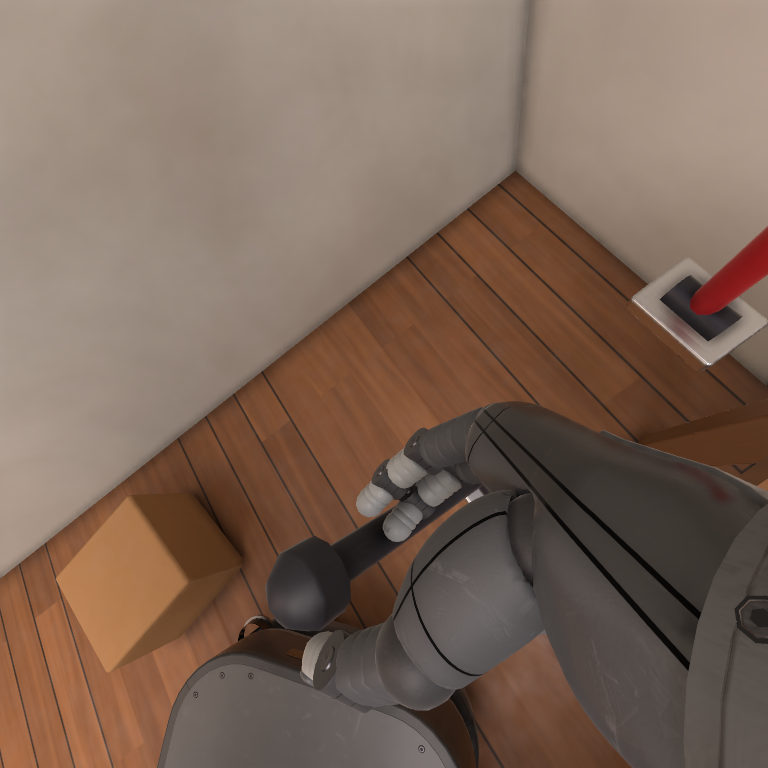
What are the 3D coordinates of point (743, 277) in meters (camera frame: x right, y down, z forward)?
(0.172, -0.051, 0.189)

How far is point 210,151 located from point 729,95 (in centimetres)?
62.5

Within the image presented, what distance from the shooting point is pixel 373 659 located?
87 millimetres

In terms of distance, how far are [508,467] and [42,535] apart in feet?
4.263

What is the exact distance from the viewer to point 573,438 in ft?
0.261

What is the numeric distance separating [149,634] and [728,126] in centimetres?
116.8

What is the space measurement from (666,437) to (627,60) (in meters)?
0.525

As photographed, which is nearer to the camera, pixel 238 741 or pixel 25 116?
pixel 25 116

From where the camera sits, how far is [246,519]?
89.0 centimetres

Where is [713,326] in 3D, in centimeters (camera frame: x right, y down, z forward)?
(18.9, -3.3, 22.7)

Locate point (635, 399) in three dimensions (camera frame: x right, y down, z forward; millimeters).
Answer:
(477, 29, 749)

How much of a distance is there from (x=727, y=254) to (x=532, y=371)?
346mm

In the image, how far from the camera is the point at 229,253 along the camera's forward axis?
644 mm

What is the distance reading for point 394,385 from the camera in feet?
2.876

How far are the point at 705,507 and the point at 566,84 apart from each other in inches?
32.17

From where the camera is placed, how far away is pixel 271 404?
943 mm

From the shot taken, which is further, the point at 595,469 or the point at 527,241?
the point at 527,241

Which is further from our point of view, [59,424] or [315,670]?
[59,424]

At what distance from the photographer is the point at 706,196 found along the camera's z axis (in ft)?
1.849

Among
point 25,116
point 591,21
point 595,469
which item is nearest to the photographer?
point 595,469

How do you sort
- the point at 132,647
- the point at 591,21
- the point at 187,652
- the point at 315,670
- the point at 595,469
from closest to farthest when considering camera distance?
1. the point at 595,469
2. the point at 315,670
3. the point at 591,21
4. the point at 132,647
5. the point at 187,652

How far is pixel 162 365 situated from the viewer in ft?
2.482

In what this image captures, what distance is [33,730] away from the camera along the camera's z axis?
2.955ft
